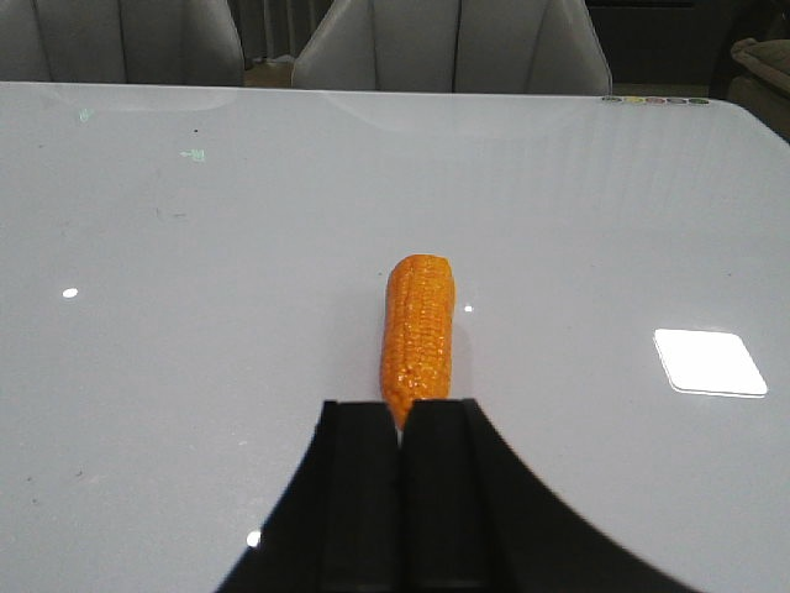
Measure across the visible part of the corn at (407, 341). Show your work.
True span ≈ 3.7 cm
Edges: (383, 340), (450, 343)
Apparent span = √((450 − 383)² + (343 − 340)²) = 67 px
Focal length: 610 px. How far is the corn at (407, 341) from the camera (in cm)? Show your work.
Distance from the camera = focal length × true span / apparent span = 610 × 3.7 / 67 = 33.7 cm
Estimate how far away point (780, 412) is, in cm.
33.8
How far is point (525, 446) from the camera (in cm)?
31.6
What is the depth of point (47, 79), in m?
1.123
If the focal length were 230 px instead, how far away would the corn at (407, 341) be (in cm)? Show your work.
Distance from the camera = focal length × true span / apparent span = 230 × 3.7 / 67 = 12.7 cm
